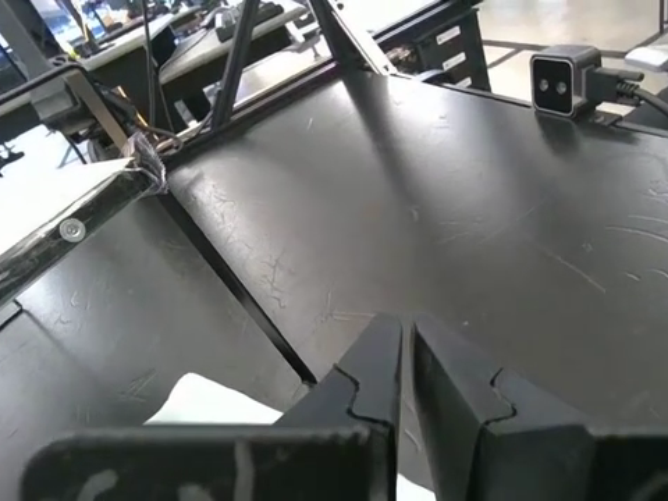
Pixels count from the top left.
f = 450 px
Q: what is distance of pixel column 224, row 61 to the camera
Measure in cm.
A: That's 105.9 centimeters.
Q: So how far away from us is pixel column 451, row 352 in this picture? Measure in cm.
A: Close to 7.9 centimeters.
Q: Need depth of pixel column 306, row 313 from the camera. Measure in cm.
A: It's roughly 28.8 centimeters from the lens.
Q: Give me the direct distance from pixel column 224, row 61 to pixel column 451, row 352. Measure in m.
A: About 1.113 meters apart.
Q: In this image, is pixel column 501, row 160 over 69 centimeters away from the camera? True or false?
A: False
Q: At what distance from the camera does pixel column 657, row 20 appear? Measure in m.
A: It's 2.352 meters away.
